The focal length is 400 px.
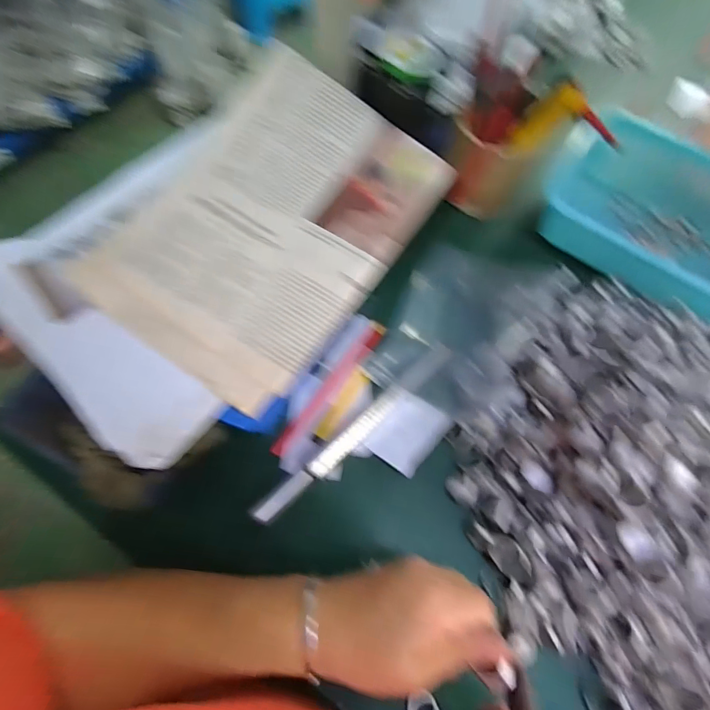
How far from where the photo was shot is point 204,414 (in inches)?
11.56

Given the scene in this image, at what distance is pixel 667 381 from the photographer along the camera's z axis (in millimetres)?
313

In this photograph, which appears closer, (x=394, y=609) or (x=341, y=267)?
(x=394, y=609)

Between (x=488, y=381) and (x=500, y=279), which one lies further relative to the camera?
(x=500, y=279)

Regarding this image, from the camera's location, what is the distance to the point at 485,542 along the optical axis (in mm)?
335

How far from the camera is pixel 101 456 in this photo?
282 millimetres

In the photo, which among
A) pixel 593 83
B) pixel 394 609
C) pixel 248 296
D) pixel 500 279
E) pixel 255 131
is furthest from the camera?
pixel 593 83

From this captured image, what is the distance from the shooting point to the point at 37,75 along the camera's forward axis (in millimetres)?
1266

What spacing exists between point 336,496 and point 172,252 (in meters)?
0.25

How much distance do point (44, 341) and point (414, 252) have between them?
35.6 cm

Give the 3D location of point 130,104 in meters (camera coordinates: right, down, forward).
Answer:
(-0.840, -0.939, 1.494)

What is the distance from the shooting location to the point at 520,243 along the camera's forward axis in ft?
1.54

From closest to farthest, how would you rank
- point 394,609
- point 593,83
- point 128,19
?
1. point 394,609
2. point 593,83
3. point 128,19

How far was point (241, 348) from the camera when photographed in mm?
305

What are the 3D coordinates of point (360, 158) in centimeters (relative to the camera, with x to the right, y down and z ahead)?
(0.5, -17.7, 36.0)

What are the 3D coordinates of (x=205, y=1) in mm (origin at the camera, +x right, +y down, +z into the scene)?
(-531, -1253, 1414)

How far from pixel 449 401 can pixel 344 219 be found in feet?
0.64

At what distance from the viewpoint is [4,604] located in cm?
21.4

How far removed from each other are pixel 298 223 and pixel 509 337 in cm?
22.9

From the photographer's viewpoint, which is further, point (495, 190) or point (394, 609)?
point (495, 190)

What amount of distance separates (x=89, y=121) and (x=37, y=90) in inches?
8.04

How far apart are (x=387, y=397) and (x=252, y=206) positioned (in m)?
0.21

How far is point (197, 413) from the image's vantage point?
29.3 cm
